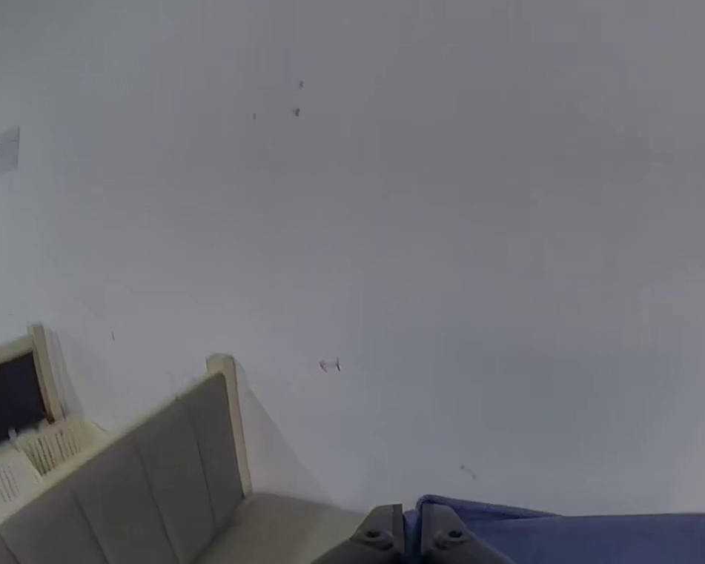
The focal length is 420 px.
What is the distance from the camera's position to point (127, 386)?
117.6 cm

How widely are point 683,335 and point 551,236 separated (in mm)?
351

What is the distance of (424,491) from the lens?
0.91 metres

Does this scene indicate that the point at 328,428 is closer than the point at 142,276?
Yes

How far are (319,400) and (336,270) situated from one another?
310 mm

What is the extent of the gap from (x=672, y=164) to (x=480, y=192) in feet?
1.26

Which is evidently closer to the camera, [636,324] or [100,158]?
[636,324]

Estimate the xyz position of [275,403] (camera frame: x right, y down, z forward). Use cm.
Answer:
(-19.4, 29.4, 100.0)

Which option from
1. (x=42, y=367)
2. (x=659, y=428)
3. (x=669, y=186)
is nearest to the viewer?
(x=669, y=186)

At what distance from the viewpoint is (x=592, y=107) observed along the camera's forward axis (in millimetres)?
662

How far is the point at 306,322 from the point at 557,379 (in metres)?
0.55

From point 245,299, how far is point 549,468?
79.8 centimetres

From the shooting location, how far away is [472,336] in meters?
0.81

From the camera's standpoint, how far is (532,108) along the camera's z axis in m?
0.70

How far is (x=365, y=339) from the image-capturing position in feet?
2.93

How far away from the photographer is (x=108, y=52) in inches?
39.25

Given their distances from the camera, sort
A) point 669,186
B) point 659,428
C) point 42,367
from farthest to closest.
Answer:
point 42,367, point 659,428, point 669,186

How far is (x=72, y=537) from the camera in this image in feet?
1.65

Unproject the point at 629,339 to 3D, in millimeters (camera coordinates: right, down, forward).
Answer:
(546, 105, 706)

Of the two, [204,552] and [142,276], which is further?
[142,276]

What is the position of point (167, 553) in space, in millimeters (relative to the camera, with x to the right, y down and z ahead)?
(-404, 541, 704)

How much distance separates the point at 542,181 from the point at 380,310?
413mm

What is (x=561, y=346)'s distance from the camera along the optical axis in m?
0.76
